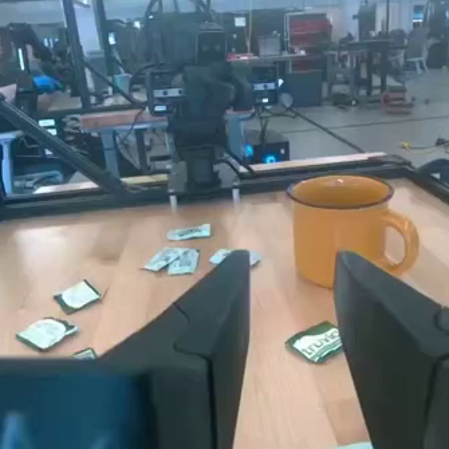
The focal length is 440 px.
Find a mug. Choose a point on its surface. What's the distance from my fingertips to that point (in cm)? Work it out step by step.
Where the fingertips would meet: at (292, 281), depth ≈ 10.9 cm
Mug: at (346, 216), depth ≈ 42.0 cm
Ahead = object depth - fingertip depth = 42.0 - 10.9 = 31.1 cm
Right of the fingertips ≈ 8.2 cm
Down from the fingertips ≈ -1.0 cm
Total distance = √(ahead² + right² + down²) = √(31.1² + 8.2² + (-1.0)²) = 32.2 cm
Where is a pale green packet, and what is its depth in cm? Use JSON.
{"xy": [315, 342], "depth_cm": 37.3}
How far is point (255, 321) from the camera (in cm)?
41.3
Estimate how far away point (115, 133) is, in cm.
189.9
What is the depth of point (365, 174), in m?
0.791
